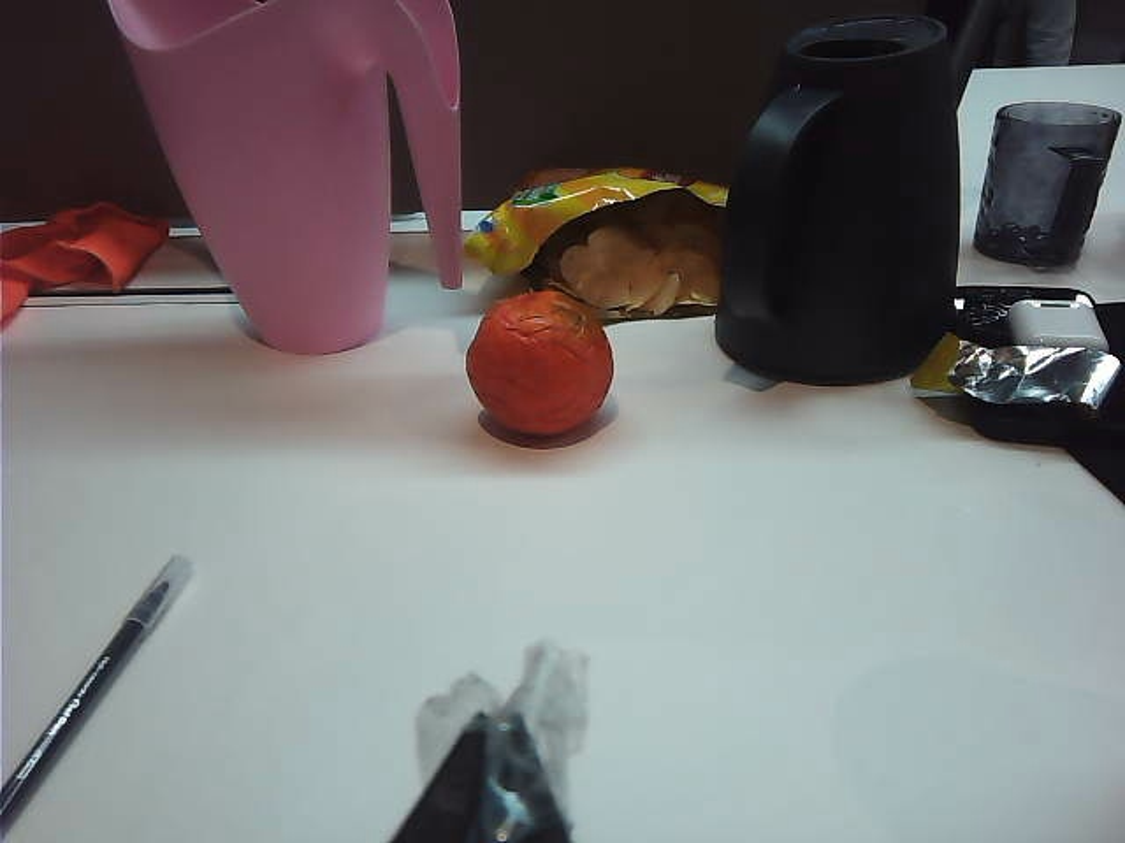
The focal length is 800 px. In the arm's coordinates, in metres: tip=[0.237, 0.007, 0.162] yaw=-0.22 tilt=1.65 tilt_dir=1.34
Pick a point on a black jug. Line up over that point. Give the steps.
Black jug: at (846, 204)
Where the gripper would land: below the picture
Error right in the picture ≈ 0.138 m
Error up in the picture ≈ 0.335 m
Picture right, in the arm's axes = (cos(yaw), sin(yaw)) = (cos(-0.22), sin(-0.22)) = (0.976, -0.218)
Picture up, in the arm's axes = (-sin(yaw), cos(yaw)) = (0.218, 0.976)
Move = error right × picture right + error up × picture up = 0.138 × (0.976, -0.218) + 0.335 × (0.218, 0.976) = (0.208, 0.297) m
New position = tip + move = (0.237, 0.007) + (0.208, 0.297) = (0.445, 0.304) m
Distance to move = √(0.208² + 0.297²) = 0.363 m
Lined up before the move (within 0.02 m)? 0.363 ≥ 0.02, so no
